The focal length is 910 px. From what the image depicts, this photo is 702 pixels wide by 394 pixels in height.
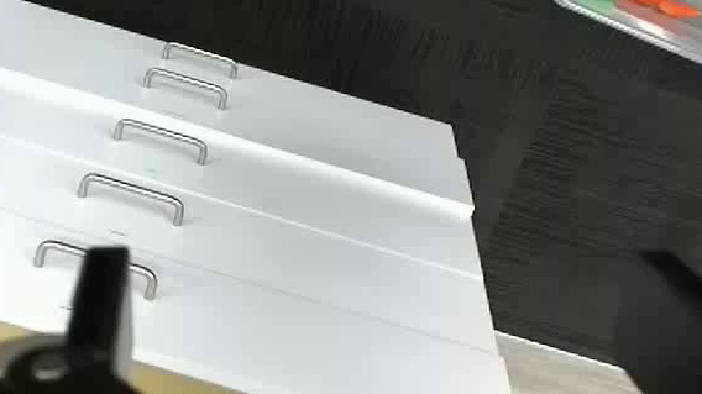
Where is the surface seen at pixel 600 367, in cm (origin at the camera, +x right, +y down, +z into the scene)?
(45.7, 32.0, 180.1)

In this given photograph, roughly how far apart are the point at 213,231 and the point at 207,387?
0.801 ft

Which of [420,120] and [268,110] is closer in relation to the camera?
[268,110]

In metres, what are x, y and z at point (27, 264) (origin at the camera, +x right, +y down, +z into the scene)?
(-0.288, 0.061, 0.777)

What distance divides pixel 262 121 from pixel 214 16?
1.160 feet

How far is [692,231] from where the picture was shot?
1.663m

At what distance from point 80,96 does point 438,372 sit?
1.853ft

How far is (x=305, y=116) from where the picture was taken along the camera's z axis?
1285mm

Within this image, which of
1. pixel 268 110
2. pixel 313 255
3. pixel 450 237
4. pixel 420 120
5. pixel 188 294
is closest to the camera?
pixel 188 294

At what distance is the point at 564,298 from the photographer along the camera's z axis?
1.727m

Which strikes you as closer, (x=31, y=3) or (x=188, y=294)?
(x=188, y=294)

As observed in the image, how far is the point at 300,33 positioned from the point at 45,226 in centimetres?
75.6

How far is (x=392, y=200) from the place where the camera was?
1.139 m

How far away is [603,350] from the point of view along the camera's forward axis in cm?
178.0

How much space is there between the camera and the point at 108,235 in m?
0.860

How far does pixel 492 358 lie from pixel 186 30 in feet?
2.778

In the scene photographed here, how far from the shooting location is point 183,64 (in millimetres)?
1279

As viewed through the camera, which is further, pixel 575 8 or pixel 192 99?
pixel 575 8

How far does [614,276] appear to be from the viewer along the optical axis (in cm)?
170.5

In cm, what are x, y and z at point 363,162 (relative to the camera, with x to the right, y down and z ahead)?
(1.4, -4.5, 120.4)

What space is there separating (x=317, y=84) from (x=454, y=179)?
0.390 meters

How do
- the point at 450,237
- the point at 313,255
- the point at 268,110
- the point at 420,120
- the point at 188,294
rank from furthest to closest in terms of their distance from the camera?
the point at 420,120
the point at 268,110
the point at 450,237
the point at 313,255
the point at 188,294

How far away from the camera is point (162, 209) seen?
936 millimetres
